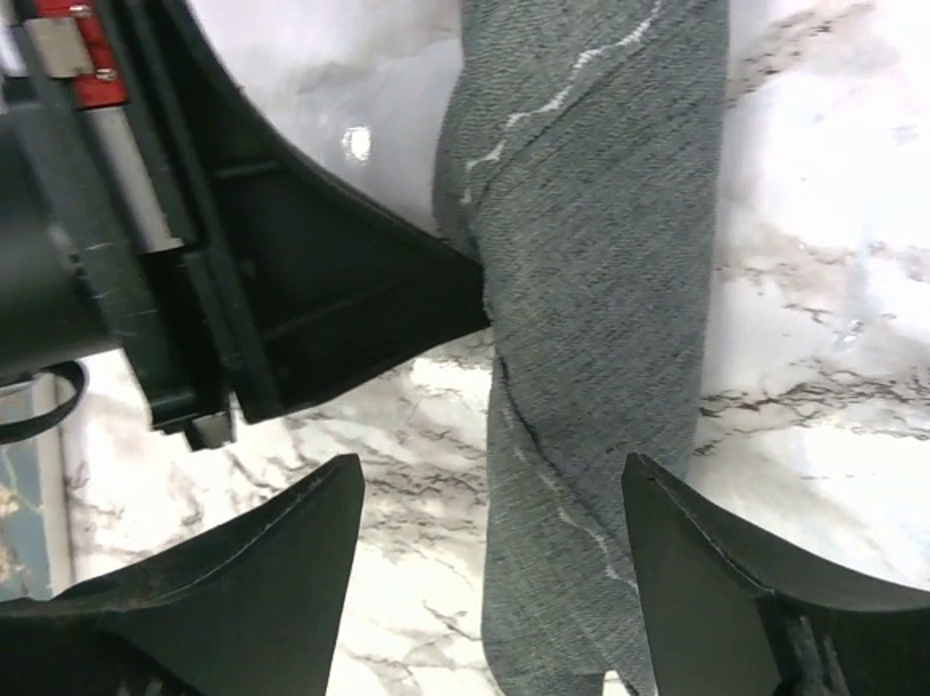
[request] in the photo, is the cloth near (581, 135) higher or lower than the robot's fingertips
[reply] higher
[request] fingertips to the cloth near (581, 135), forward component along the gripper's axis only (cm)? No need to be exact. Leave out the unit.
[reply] 6
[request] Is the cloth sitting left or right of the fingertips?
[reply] right
